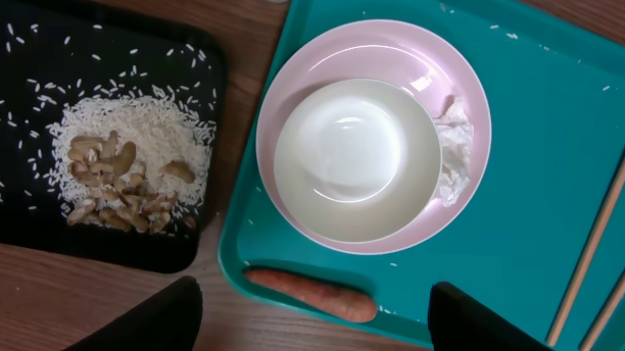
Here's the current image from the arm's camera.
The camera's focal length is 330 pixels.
Tell me how far it is between the crumpled tissue seen at (453,155) and the white bowl seen at (357,160). Tell me briefly. 7.7 cm or so.
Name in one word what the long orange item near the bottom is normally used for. Eating
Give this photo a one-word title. Tableware
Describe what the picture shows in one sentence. A white bowl and a crumpled white tissue sit on a pink plate on a teal tray, with a carrot and two thin sticks nearby, next to a black tray holding white rice-like grains and brown pieces.
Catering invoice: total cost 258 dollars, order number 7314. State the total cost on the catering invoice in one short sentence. The total cost is 258 dollars.
